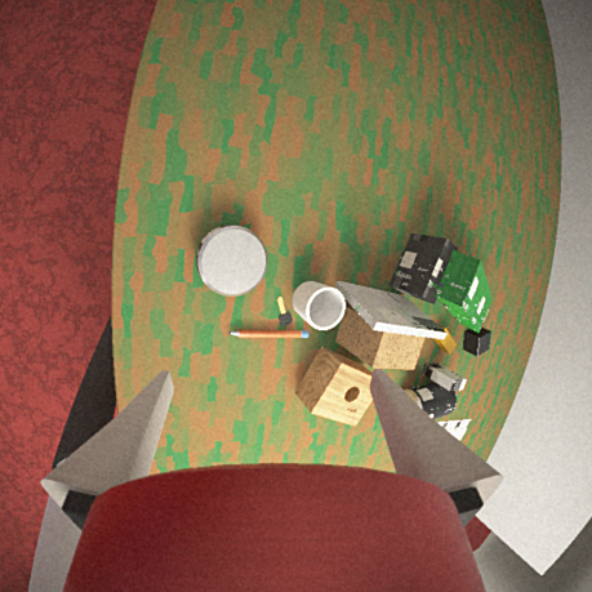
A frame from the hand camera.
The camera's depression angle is 63°.
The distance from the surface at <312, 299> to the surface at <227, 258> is 5.8 inches.
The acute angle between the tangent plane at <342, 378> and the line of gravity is 89°.
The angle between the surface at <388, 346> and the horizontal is 0°.
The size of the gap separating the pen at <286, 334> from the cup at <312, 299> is 0.8 inches.
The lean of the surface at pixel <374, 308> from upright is 14°.
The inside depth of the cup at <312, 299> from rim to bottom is 1.9 inches.
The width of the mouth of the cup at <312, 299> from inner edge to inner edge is 2.0 inches.
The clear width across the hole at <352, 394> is 1.1 inches.
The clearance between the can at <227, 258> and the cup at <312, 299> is 2.4 inches.
